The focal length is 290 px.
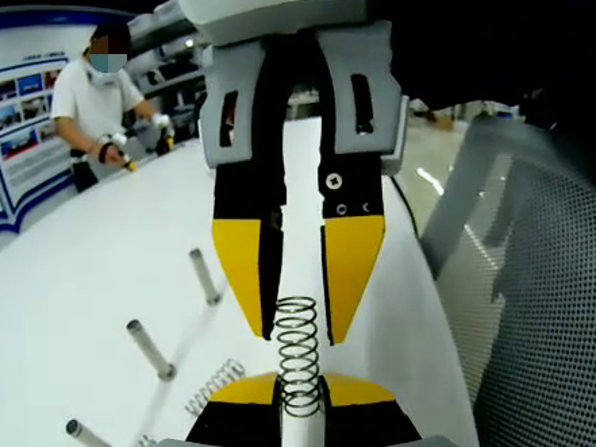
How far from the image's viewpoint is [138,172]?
1.014 meters

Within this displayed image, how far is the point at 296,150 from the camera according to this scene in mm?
815

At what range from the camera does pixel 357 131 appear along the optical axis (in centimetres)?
9.6

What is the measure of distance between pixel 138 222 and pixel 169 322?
1.107 feet

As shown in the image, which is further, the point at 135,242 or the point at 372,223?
the point at 135,242

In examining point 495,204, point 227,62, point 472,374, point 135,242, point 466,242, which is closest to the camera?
point 227,62

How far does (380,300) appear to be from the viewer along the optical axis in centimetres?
24.1

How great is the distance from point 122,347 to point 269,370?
0.493 ft

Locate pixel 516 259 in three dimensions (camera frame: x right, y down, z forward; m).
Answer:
(0.180, 0.027, 0.184)

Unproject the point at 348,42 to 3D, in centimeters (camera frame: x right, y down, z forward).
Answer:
(2.0, -7.3, 9.8)

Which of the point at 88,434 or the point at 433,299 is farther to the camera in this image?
the point at 433,299

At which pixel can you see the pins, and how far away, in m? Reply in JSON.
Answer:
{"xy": [150, 351], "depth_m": 0.172}

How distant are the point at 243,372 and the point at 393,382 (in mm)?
110

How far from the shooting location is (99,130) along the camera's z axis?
3.319 ft

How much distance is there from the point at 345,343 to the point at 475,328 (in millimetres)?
123

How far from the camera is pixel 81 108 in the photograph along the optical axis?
0.898 meters

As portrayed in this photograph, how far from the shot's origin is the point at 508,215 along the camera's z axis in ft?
0.664

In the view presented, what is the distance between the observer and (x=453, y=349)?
181 millimetres
